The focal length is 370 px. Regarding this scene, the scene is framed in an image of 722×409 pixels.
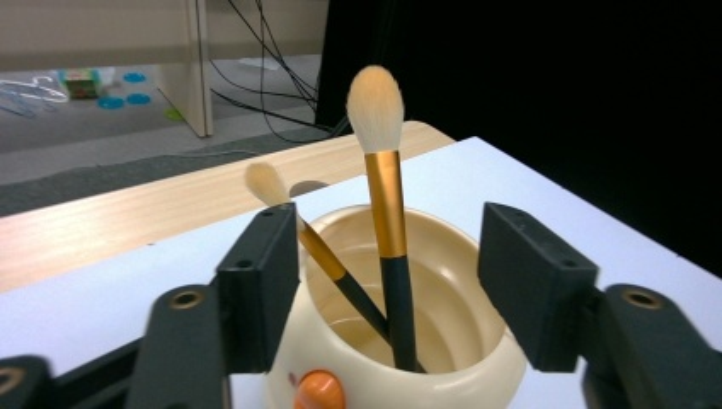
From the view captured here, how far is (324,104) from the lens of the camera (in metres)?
1.448

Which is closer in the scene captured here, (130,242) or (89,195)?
(130,242)

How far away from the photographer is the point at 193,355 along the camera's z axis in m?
0.051

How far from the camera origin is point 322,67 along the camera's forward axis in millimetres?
1369

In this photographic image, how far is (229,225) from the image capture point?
0.925 feet

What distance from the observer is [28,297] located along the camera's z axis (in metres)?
0.208

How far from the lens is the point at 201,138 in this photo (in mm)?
1574

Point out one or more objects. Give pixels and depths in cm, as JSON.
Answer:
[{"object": "large brush", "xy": [387, 212], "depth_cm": 15.4}, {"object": "small brush", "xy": [278, 186], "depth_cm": 10.0}, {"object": "cup", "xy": [460, 358], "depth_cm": 17.2}]

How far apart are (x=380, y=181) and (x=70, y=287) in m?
0.201

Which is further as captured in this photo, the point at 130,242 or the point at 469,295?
the point at 130,242

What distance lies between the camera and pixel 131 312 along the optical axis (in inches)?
8.35

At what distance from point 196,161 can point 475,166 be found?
1.282 meters

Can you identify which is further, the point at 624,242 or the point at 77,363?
the point at 624,242

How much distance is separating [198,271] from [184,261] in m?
0.014

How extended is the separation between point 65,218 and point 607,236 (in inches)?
18.79

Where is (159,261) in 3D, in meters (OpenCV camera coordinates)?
(-0.133, 0.038, 0.244)

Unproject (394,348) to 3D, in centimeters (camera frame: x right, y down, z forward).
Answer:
(1.5, 6.3, 16.1)

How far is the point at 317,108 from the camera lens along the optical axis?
1483 mm
